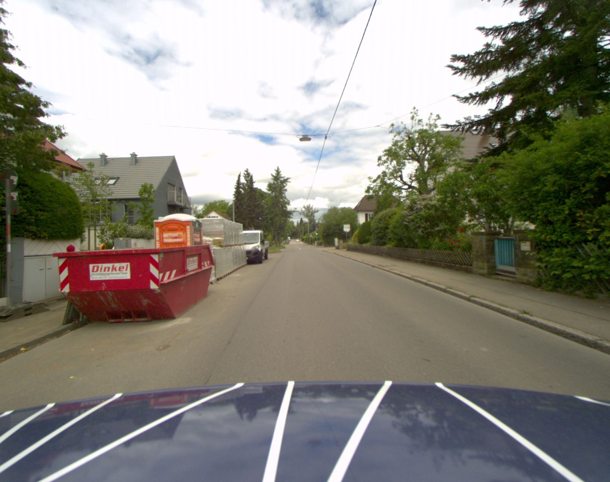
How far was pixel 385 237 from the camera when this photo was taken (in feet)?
67.9

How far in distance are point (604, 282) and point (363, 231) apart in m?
22.4

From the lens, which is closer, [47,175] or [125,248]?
[47,175]

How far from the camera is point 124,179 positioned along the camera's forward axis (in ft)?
95.2

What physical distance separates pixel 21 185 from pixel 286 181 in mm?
31733

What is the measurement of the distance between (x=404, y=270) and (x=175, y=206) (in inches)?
1093

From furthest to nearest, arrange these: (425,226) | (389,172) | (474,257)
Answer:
1. (389,172)
2. (425,226)
3. (474,257)

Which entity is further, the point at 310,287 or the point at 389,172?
the point at 389,172

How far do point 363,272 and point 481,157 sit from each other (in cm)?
788

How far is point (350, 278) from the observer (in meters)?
11.1

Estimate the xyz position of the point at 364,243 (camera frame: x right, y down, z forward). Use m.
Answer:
(5.65, 0.22, 28.18)

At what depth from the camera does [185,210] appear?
35.3 m

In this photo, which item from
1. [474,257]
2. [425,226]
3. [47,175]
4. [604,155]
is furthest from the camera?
[425,226]

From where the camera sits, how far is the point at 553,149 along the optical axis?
22.0ft

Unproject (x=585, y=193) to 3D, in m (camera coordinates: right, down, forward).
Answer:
(5.58, -0.95, 6.00)

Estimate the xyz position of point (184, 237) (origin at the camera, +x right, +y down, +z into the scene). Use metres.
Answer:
(-3.51, -0.09, 8.13)

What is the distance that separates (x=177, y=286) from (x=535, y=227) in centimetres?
821

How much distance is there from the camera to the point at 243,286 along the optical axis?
982cm

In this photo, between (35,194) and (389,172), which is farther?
(389,172)

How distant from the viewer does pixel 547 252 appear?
703 centimetres

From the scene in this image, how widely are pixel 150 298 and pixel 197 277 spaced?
199 cm

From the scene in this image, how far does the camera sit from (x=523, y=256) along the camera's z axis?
7587mm

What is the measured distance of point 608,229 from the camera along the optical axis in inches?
218
